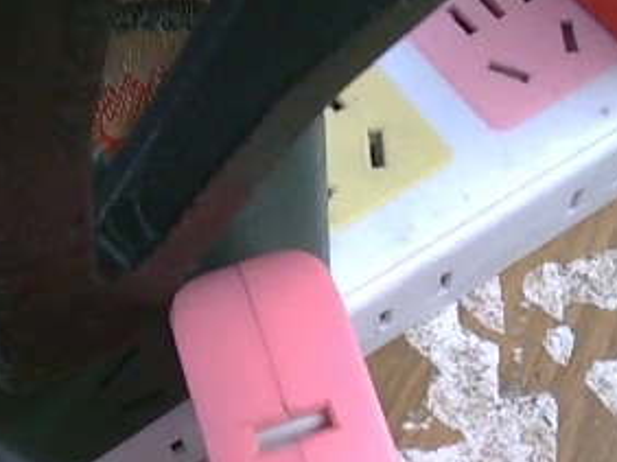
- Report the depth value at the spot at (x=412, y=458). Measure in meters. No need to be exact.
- About 0.15 meters from the camera.
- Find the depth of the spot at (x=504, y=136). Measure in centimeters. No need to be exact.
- Looks like 15 centimeters.
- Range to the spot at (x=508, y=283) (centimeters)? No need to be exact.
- 17 centimeters from the camera.
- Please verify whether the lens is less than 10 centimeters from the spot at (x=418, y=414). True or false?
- false
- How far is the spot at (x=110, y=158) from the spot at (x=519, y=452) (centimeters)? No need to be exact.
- It's about 10 centimeters.
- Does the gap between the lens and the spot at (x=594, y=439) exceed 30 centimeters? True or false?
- false
